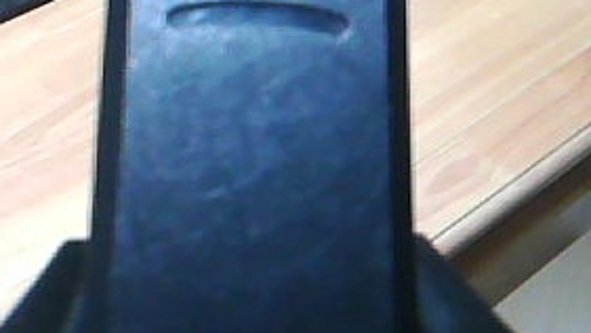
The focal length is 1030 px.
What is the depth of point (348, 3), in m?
0.111
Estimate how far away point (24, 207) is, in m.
0.524
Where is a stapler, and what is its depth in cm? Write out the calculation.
Position in the image: (251, 159)
Endpoints: (93, 222), (411, 222)
Size in the image = 411 - 93 = 318 px
Physical size ≈ 3.1 cm
Distance = focal length * physical size / size in the image = 1030 * 3.1 / 318 = 10.0 cm
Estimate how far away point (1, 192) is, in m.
0.534
